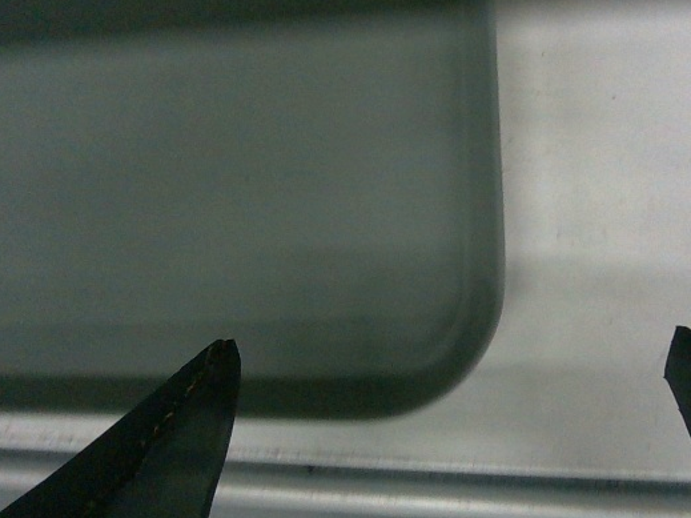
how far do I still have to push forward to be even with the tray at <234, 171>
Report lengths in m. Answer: 0.073 m.
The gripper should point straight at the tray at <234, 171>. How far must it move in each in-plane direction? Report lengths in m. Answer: Left: 0.062 m, up: 0.005 m.
